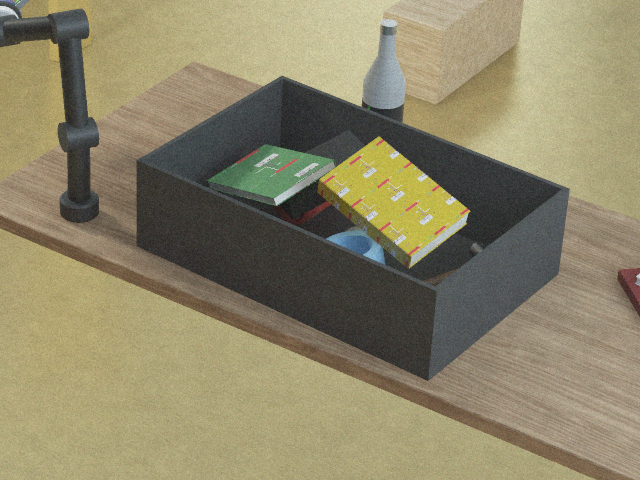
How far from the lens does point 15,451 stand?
4.388 metres

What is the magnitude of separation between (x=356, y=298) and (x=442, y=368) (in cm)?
17.6

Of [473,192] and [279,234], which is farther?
[473,192]

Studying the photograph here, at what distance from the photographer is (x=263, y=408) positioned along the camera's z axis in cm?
455.8

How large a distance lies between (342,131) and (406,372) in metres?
0.584

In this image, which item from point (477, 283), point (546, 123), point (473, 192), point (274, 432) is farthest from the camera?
point (546, 123)

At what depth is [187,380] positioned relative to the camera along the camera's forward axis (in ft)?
15.196

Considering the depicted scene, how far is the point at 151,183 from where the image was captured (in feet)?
11.245

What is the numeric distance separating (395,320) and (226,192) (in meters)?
0.449

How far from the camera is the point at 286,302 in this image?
3350 mm

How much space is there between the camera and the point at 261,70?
19.369 ft

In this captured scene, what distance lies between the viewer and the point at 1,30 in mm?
3461

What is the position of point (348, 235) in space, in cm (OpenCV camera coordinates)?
(4.7, -0.7, 337.2)

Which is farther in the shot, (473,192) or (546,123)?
(546,123)

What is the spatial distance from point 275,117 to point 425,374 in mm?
699

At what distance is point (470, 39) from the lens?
5.827 meters

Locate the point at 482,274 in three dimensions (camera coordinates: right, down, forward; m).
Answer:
(0.257, 0.054, 3.254)
